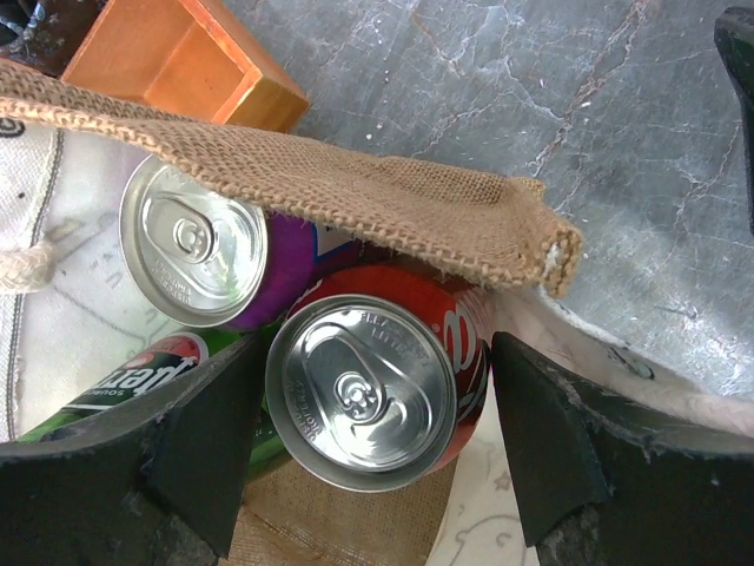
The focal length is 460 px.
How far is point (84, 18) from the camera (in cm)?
21.7
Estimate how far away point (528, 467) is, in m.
0.112
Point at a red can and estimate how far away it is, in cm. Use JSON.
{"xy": [378, 362], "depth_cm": 11.3}
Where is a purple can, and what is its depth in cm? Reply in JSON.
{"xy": [216, 262], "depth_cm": 13.4}
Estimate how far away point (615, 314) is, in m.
0.206
